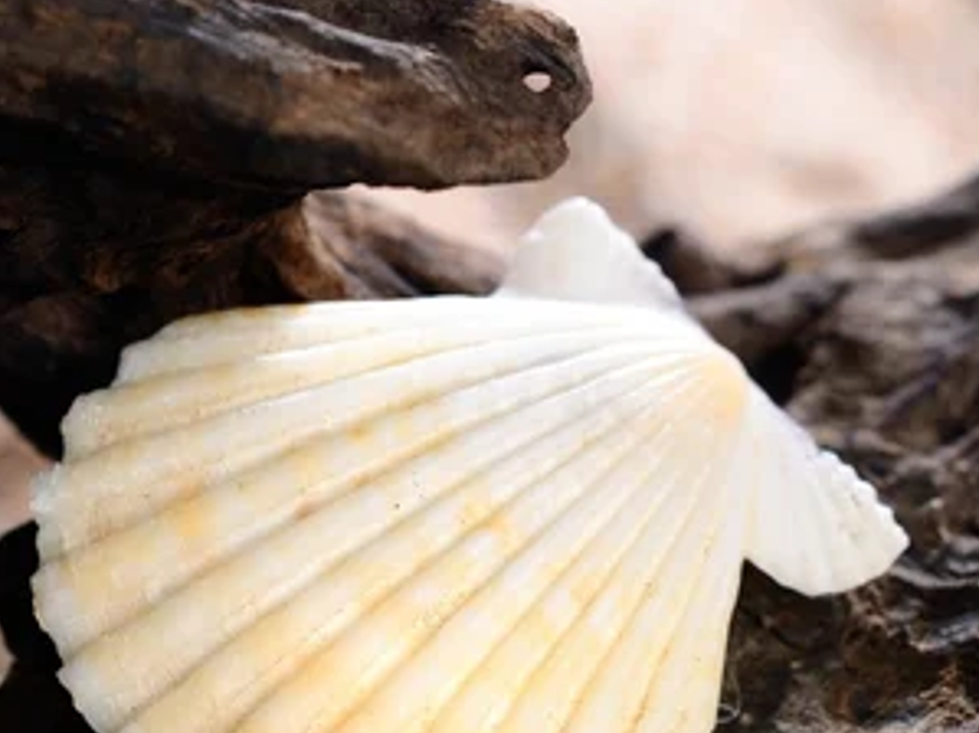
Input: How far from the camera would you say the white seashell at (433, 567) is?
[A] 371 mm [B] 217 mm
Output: B
